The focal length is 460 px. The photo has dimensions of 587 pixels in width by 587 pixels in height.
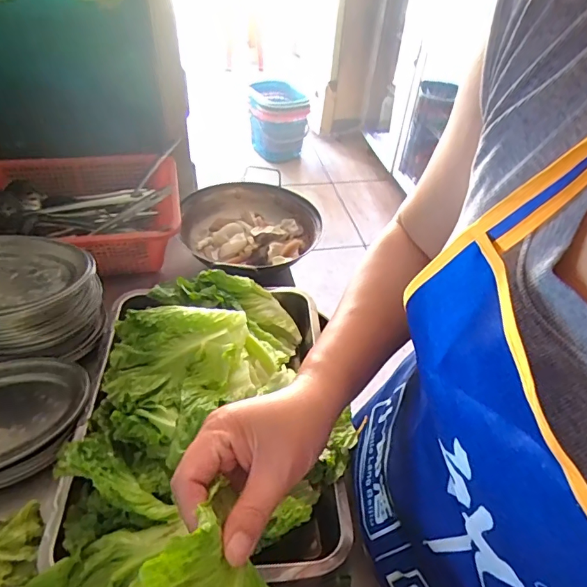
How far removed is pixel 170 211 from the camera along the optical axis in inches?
34.15

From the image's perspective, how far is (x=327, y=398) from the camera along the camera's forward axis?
1.089 feet

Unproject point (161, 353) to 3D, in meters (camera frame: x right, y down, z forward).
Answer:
(-0.149, 0.067, 0.521)

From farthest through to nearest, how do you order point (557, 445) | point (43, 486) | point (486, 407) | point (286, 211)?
point (286, 211) → point (43, 486) → point (486, 407) → point (557, 445)

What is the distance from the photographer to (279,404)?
318 mm

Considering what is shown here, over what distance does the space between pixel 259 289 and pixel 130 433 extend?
11.87 inches

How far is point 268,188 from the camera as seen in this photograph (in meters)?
0.92

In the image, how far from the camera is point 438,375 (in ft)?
0.83

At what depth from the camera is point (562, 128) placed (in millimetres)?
226

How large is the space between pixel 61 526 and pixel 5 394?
20.3 centimetres

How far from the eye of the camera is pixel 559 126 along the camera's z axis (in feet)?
0.75

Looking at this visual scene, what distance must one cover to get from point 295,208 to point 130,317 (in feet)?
1.56

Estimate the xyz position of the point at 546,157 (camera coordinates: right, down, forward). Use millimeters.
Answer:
(126, -68, 231)

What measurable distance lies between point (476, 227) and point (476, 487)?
0.416ft

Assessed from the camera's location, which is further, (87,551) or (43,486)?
(43,486)

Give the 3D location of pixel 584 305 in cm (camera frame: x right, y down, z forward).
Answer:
(12.6, 0.5, 20.0)

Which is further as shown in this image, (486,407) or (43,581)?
(43,581)

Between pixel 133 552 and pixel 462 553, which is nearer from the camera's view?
pixel 462 553

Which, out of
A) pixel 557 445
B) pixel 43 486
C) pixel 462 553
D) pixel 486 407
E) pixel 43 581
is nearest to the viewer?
pixel 557 445

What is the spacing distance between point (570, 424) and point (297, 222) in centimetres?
75.8

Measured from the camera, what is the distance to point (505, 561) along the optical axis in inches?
8.37

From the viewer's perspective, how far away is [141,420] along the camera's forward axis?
46.9cm

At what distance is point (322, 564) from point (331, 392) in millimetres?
215
